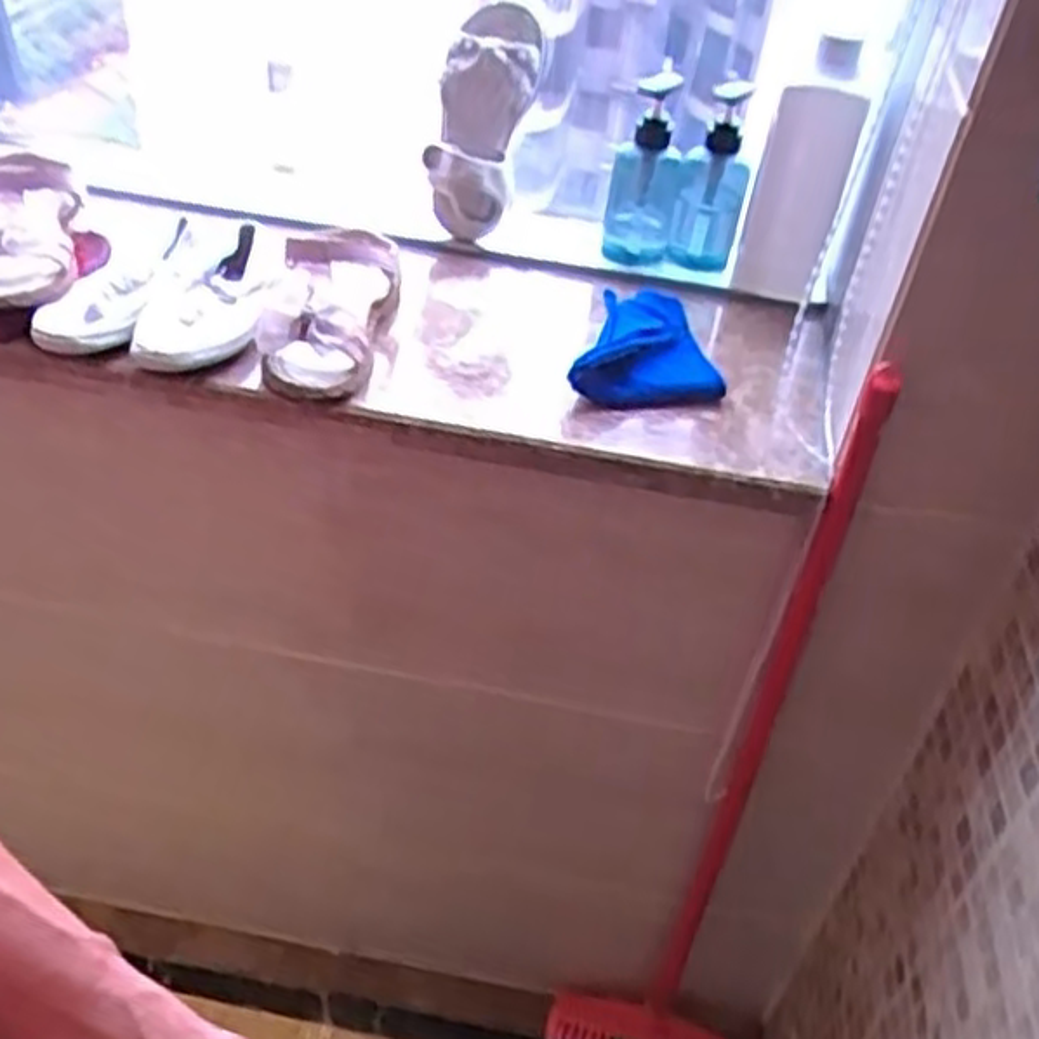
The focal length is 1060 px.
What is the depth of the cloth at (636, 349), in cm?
86.7
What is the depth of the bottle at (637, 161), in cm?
93.0
